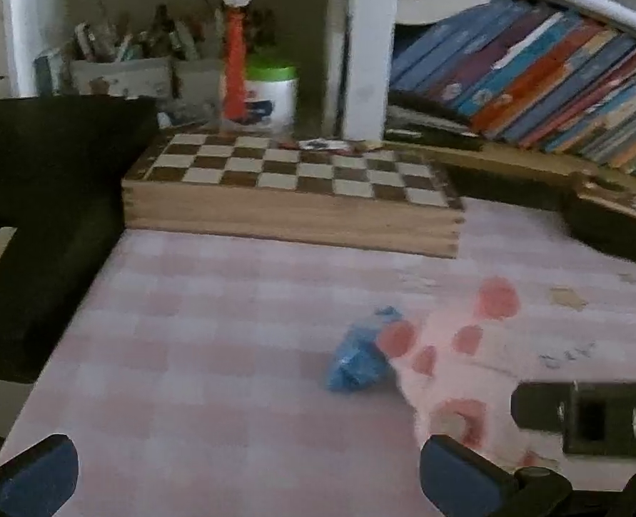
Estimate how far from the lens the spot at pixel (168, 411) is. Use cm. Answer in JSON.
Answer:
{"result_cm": 27.5}
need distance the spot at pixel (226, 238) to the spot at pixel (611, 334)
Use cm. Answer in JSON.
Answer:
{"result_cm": 32.9}
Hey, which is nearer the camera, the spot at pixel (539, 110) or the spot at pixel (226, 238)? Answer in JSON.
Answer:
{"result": "spot at pixel (226, 238)"}
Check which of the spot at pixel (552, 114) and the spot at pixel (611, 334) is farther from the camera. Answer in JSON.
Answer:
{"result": "spot at pixel (552, 114)"}
